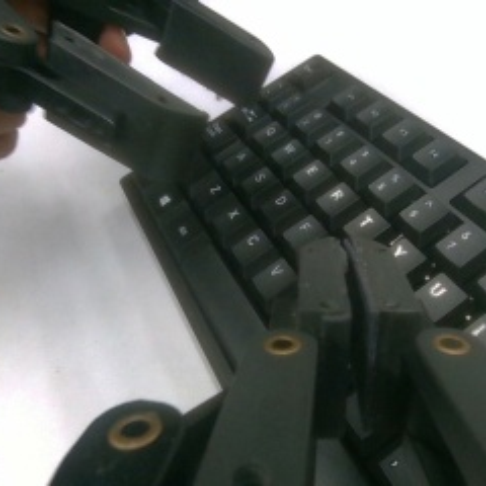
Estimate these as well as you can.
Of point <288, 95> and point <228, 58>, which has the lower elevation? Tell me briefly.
The one that's lower is point <288, 95>.

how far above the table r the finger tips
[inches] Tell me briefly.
To bring its tips level with the table, the hand must descend 2.2 inches.

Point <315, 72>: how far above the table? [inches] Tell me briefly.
Point <315, 72> is 0.8 inches above the table.

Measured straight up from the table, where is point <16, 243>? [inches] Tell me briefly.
Measured up from the table, point <16, 243> is at 0.0 inches.

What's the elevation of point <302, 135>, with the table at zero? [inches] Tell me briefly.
Measured up from the table, point <302, 135> is at 0.8 inches.

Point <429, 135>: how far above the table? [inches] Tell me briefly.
Point <429, 135> is 0.8 inches above the table.

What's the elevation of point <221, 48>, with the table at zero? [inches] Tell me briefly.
Measured up from the table, point <221, 48> is at 2.8 inches.

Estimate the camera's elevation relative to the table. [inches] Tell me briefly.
The lens's height over the table is 5.9 inches.

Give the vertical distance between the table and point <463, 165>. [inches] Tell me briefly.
Relative to the table, the height of point <463, 165> is 0.8 inches.

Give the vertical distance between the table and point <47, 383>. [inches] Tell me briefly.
Measured up from the table, point <47, 383> is at 0.0 inches.

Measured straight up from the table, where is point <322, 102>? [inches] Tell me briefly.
Point <322, 102> is 0.7 inches above the table.

